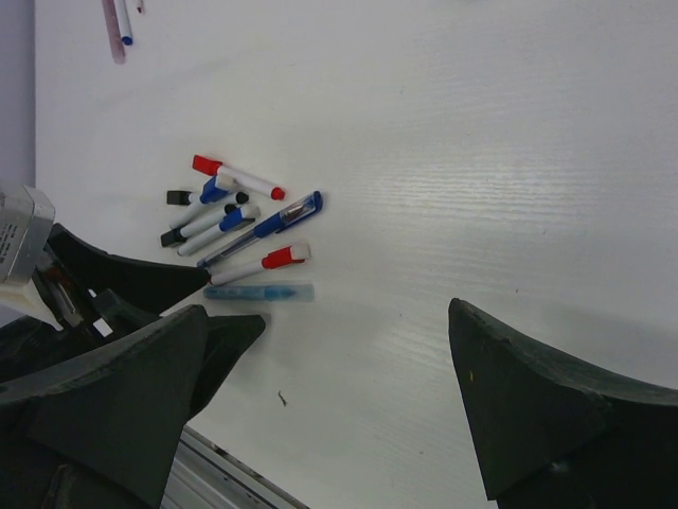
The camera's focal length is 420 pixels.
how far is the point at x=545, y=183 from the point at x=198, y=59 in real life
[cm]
30.9
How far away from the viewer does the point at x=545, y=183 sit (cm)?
19.2
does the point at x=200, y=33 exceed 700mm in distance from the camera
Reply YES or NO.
NO
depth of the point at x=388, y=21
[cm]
24.1
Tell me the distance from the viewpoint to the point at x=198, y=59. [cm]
36.1
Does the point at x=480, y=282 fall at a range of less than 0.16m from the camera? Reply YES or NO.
NO
